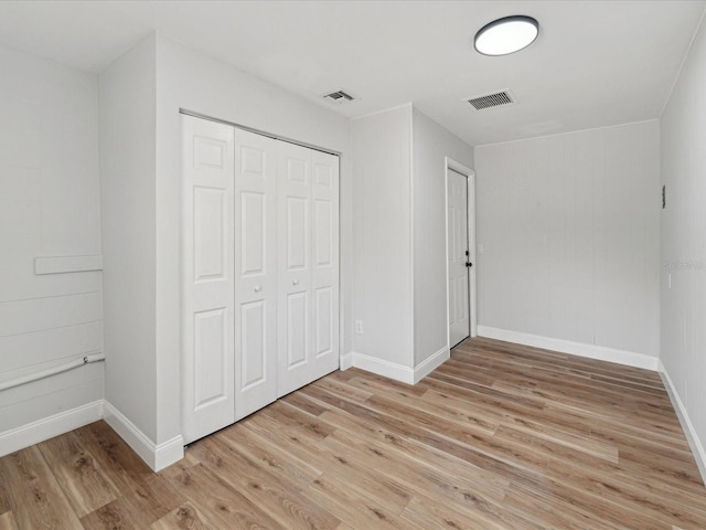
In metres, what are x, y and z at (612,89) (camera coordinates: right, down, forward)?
(2.07, -1.40, 2.81)

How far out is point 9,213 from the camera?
218cm

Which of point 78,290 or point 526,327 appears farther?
point 526,327

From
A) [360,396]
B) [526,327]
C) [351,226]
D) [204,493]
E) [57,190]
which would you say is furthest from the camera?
[526,327]

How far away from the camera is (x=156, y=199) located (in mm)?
2023

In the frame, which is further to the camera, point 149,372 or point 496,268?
point 496,268

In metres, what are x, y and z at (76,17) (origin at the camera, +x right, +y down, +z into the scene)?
(-1.48, -1.32, 1.88)

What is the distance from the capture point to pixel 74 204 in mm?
2436

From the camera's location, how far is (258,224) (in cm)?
264

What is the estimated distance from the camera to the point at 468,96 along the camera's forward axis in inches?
117

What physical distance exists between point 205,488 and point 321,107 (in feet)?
9.67

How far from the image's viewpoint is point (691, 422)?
2.26m

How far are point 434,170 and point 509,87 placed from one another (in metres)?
0.97

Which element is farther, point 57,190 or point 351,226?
point 351,226

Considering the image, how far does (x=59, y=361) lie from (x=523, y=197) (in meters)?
4.75

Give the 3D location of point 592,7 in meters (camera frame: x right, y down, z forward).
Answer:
(1.24, -1.33, 1.81)

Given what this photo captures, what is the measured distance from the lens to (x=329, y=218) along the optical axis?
330cm

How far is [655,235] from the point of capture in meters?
3.52

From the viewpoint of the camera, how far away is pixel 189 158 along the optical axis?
220cm

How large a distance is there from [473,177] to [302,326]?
3021mm

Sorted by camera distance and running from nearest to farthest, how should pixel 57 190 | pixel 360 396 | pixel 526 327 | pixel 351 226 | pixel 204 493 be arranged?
pixel 204 493 → pixel 57 190 → pixel 360 396 → pixel 351 226 → pixel 526 327

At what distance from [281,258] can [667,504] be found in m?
2.71

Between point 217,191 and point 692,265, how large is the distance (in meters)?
3.06
